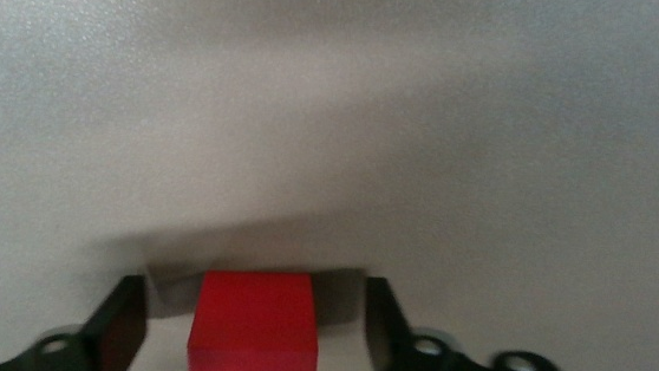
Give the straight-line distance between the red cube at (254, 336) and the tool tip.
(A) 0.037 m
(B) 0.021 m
A
